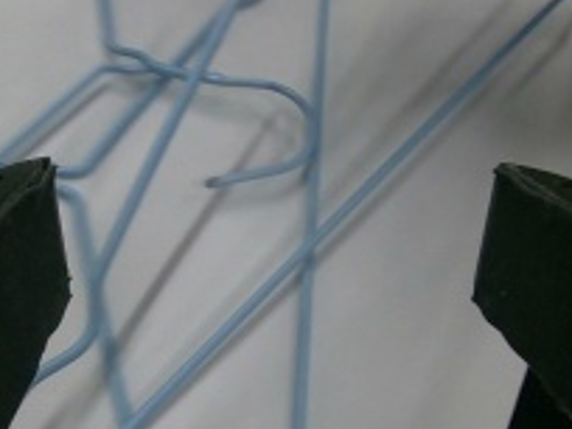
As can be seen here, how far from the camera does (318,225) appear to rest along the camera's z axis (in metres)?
0.268

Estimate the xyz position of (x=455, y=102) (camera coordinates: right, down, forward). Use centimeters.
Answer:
(8.7, -5.7, 32.7)

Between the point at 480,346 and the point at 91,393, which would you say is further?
the point at 480,346

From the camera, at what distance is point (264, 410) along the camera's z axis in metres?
0.222

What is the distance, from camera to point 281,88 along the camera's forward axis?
0.976ft

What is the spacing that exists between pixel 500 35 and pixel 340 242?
17.6 cm

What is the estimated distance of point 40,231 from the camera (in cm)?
9.7

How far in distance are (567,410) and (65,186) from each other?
20.9cm

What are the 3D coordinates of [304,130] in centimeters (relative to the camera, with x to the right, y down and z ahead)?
(0.8, -3.9, 29.3)

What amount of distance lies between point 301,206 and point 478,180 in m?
0.093

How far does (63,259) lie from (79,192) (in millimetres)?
151

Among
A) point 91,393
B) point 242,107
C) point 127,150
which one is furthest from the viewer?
point 242,107

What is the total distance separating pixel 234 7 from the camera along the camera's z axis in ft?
1.057

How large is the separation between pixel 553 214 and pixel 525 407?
187 millimetres

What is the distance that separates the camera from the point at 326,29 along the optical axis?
1.084 feet

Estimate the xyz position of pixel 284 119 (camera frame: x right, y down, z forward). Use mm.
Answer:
(-1, -45, 294)

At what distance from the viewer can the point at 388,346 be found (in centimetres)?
24.8

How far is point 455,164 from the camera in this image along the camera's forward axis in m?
0.306

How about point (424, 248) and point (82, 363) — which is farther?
point (424, 248)

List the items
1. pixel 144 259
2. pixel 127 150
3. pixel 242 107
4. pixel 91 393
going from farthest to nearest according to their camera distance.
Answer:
pixel 242 107 → pixel 127 150 → pixel 144 259 → pixel 91 393

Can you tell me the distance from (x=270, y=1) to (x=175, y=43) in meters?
0.062

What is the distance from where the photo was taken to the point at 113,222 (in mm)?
244

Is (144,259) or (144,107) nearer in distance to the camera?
(144,259)
